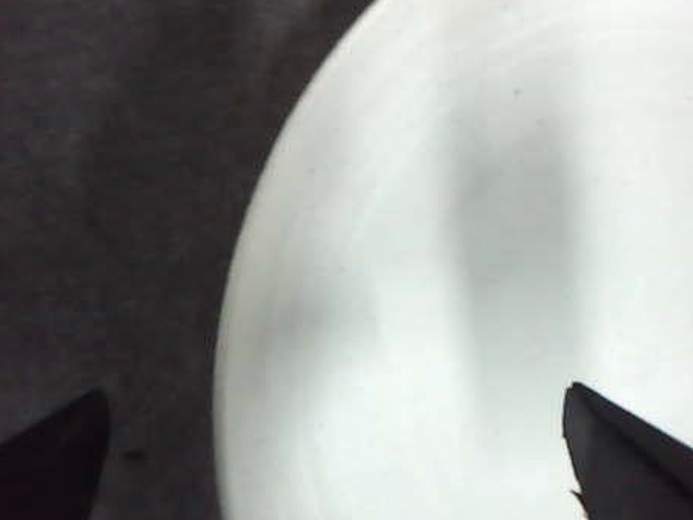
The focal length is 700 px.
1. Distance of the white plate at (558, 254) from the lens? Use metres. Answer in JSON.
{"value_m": 0.155}
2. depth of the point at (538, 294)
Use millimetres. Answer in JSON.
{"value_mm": 154}
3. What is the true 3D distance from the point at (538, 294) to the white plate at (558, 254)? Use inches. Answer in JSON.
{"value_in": 0.4}
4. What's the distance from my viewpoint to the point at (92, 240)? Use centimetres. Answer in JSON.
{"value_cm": 13.6}
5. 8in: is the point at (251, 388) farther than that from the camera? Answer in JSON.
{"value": false}
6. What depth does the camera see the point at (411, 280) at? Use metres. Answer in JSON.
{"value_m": 0.145}
